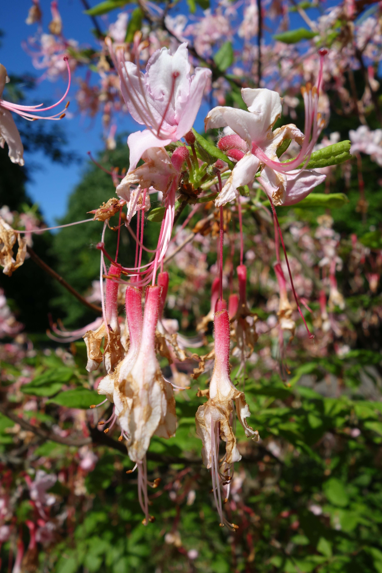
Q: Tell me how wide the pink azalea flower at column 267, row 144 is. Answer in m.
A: roughly 0.033 m
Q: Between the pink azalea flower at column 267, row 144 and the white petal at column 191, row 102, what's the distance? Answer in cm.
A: roughly 2.7 cm
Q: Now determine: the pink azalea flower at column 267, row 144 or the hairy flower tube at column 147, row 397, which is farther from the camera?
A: the pink azalea flower
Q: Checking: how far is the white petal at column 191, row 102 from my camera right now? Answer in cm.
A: roughly 11.3 cm
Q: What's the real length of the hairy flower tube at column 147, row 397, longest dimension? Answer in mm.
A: roughly 58 mm
